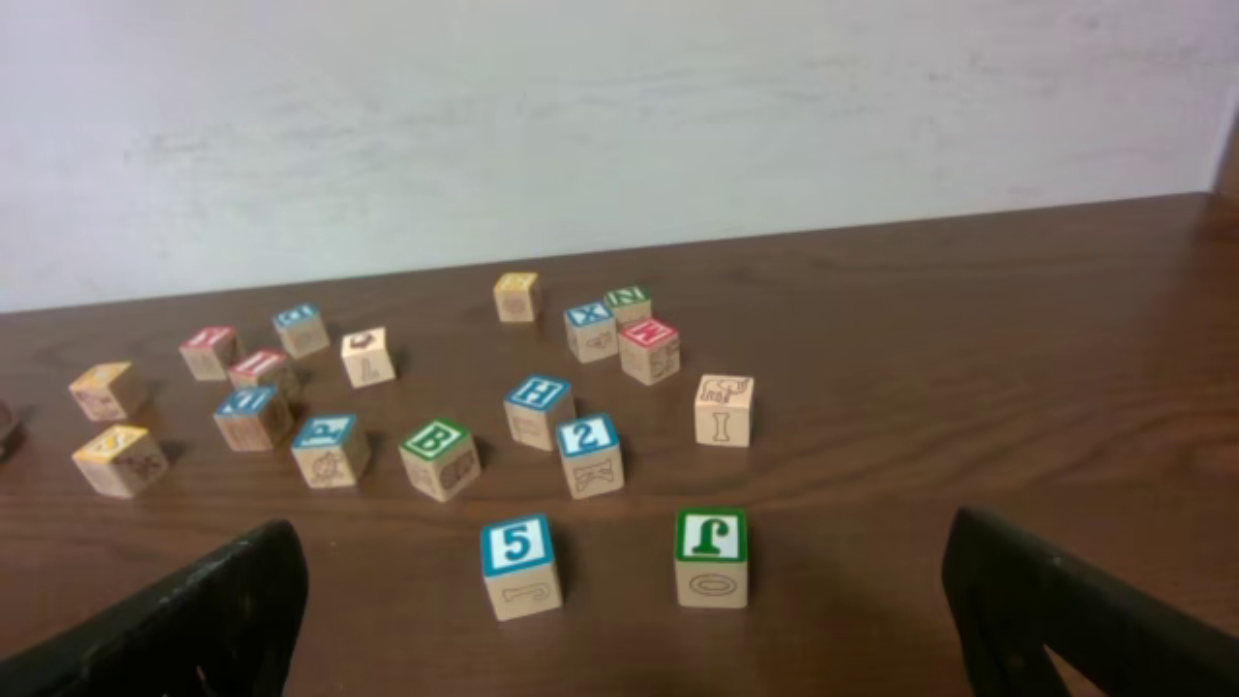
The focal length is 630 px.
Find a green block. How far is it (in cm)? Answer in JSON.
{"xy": [711, 529], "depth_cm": 27.3}
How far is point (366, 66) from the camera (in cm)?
53.7
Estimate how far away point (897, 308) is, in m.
0.474
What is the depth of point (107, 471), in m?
0.364
